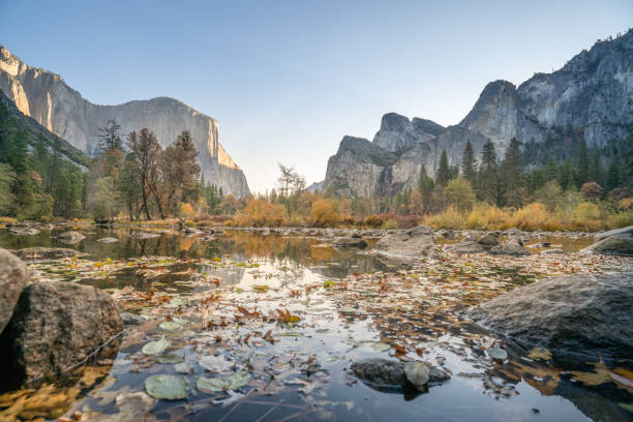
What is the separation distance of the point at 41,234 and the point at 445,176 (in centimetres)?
6524

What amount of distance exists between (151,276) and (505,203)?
187 feet

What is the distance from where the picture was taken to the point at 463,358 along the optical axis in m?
2.21

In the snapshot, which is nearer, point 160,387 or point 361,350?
point 160,387

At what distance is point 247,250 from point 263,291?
5.86 meters

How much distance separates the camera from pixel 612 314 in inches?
101

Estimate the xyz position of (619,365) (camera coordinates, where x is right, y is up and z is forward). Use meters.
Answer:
(2.47, -1.26, 2.19)

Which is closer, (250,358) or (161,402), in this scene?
(161,402)

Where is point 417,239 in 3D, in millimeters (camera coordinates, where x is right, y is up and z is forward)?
(3966, -1119, 10523)

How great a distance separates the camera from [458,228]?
27406mm

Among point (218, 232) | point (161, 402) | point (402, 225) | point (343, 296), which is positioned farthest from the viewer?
point (402, 225)

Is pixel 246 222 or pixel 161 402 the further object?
pixel 246 222

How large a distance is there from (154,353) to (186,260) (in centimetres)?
539

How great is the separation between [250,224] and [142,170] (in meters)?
13.4

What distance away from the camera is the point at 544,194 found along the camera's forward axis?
41.9 meters

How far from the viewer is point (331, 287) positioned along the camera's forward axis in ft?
15.2

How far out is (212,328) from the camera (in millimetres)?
2656

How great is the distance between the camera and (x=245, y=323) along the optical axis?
2822 millimetres

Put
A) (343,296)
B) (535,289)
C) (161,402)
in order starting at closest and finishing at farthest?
(161,402) < (535,289) < (343,296)

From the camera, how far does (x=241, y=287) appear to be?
446 centimetres

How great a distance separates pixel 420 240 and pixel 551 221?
2036 centimetres

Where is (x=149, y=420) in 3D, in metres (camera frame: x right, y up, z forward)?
(-0.84, -1.05, 1.34)

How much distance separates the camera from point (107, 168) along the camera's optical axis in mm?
39531
